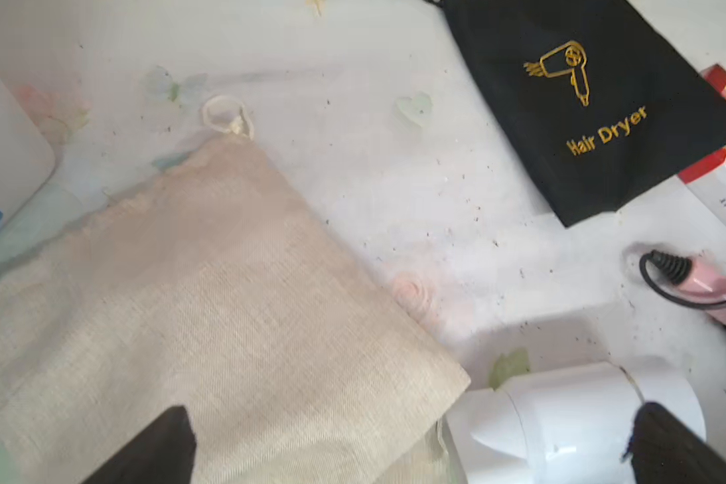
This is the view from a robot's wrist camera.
fingers to the small white plastic hair dryer at (536, 437) forward along the gripper's axis: 4.5 inches
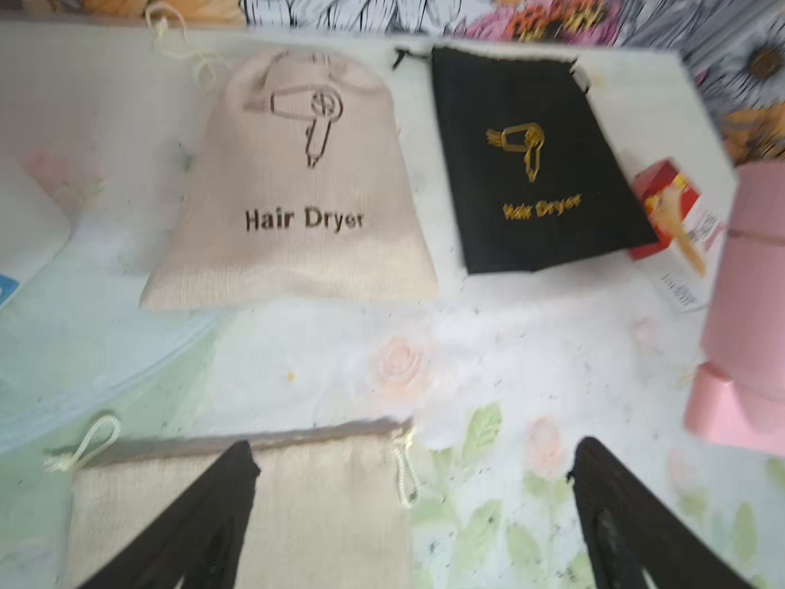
fingers to the black pouch at (546, 204) forward along the gripper's axis: 13.2 inches
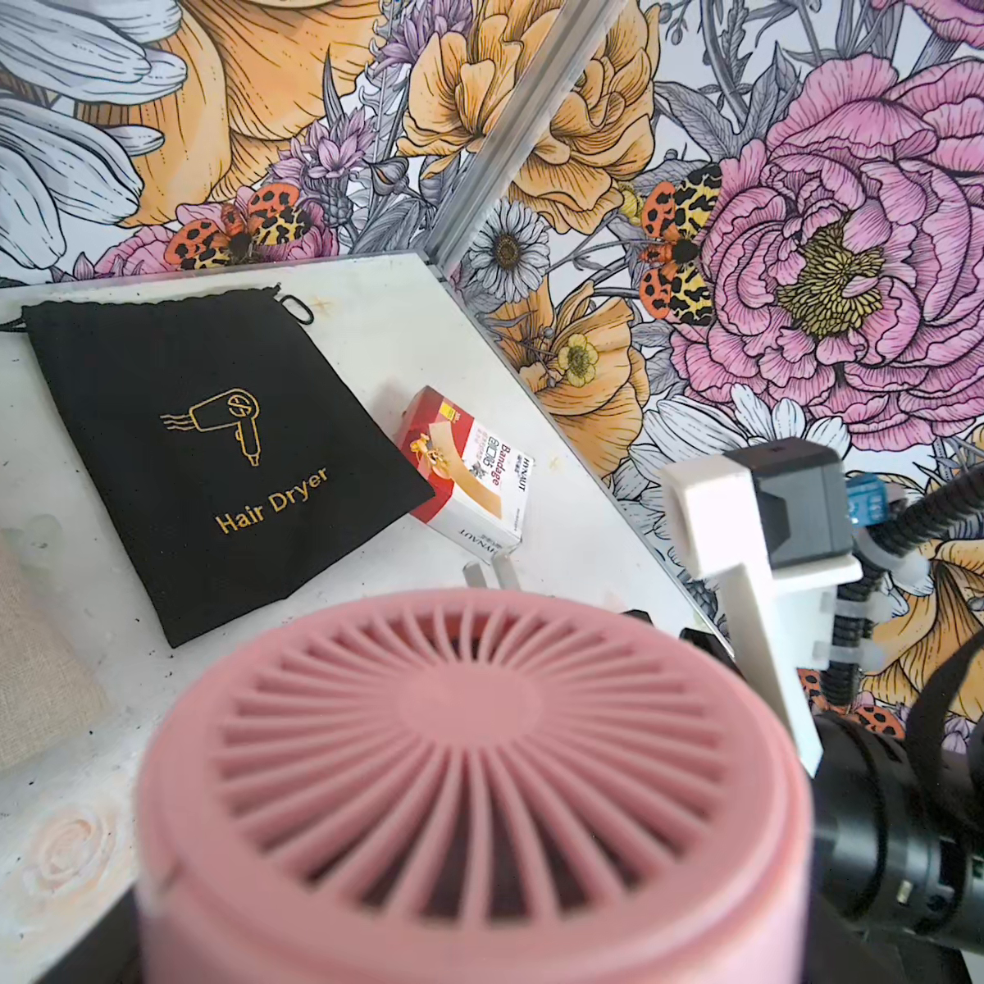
fingers to the red bandage box at (477, 473) forward along the gripper's axis: 15.6 inches
